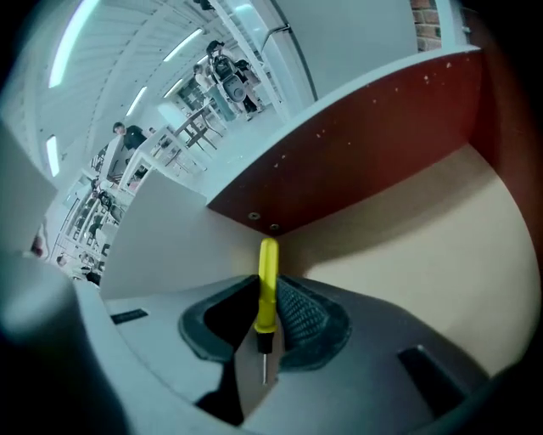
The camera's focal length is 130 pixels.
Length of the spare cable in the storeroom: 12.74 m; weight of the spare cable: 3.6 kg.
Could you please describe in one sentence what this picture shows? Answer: A wide-angle view from a gripper shows its dark jaws holding a small yellow tool beside a red panel and a pale surface, with people and furniture in a bright, white-walled room behind.
How much deeper does pixel x=277, y=93 sit in the image than the yellow screwdriver near x=269, y=259? Report lengths in mm. Digits only. Answer: 539
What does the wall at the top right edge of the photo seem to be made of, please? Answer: Brick
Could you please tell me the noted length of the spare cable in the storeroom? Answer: 12.74 m
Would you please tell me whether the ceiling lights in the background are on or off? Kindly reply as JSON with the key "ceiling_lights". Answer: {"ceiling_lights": "on"}
